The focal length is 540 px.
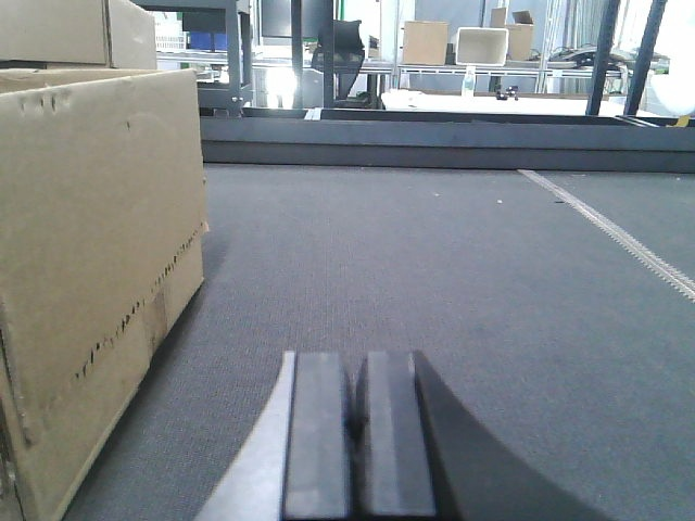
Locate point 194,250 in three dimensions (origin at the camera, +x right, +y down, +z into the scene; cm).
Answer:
(-13.7, 0.6, 48.4)

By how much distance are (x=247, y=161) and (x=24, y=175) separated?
2.466 ft

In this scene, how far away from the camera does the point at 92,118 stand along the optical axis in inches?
10.97

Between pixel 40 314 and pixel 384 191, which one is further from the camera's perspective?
pixel 384 191

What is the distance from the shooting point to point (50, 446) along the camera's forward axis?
251mm

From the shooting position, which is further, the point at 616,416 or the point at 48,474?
the point at 616,416

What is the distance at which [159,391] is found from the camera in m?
0.369

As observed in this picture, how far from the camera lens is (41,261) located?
23.7 cm

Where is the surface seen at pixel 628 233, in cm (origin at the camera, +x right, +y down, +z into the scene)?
(35.3, -1.3, 68.3)

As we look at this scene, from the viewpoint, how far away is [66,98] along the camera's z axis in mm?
253

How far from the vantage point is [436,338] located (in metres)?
0.440

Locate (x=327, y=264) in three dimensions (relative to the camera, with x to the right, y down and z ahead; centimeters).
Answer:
(-2.1, 2.2, 57.1)

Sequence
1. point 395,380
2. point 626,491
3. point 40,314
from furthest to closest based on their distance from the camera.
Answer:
point 626,491 > point 40,314 > point 395,380

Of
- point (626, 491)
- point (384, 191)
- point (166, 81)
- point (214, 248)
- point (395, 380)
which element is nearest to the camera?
point (395, 380)

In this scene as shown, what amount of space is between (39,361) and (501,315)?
36.1cm

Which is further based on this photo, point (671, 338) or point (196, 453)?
point (671, 338)

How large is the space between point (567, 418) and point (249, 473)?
0.329 metres

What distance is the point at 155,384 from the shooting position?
375 millimetres

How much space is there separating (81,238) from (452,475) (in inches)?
9.87

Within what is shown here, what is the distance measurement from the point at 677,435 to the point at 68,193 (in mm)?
378

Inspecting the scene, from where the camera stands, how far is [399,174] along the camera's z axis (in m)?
0.903

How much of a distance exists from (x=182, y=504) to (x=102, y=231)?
152 mm

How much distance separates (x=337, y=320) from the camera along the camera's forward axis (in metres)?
0.462
